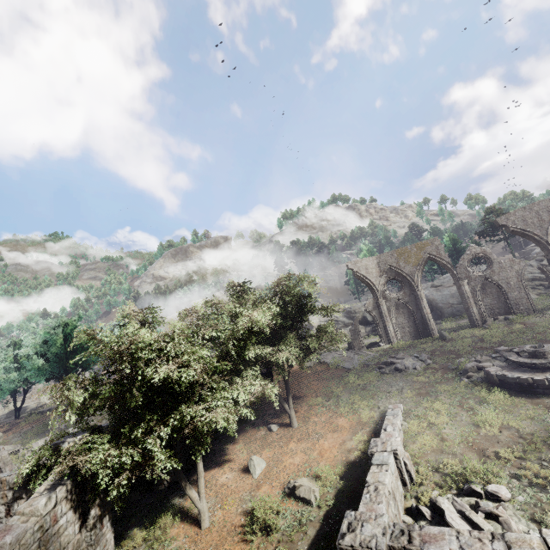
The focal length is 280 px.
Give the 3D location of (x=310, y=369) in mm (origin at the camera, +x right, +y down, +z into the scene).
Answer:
(3589, 9469, 27672)

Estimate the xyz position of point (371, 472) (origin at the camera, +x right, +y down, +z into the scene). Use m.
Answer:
(3.59, 7.33, 10.22)

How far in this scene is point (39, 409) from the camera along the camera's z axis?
147ft

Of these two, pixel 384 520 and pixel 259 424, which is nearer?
pixel 384 520

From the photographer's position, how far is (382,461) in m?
10.7

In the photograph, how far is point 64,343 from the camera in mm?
32969

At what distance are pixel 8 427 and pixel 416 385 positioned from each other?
42838mm

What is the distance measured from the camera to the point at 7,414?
45750mm

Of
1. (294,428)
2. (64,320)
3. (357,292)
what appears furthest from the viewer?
(357,292)

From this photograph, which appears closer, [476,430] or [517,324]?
[476,430]

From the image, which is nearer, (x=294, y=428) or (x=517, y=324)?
(x=294, y=428)

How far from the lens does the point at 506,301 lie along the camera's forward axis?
85.9 ft

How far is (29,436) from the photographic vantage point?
26984 millimetres

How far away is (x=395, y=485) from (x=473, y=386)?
9762 mm

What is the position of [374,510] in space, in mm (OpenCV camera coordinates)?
(2997, 7124, 8305)

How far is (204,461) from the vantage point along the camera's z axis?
1684cm

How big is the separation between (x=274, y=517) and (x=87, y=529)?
23.4 feet

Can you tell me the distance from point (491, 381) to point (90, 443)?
67.8 feet

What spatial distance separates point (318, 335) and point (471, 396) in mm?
9378

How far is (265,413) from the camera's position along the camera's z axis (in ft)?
68.1

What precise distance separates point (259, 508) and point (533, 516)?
31.5 feet

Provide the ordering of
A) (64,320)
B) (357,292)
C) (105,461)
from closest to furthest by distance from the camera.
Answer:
1. (105,461)
2. (64,320)
3. (357,292)

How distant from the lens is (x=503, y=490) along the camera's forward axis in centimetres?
960
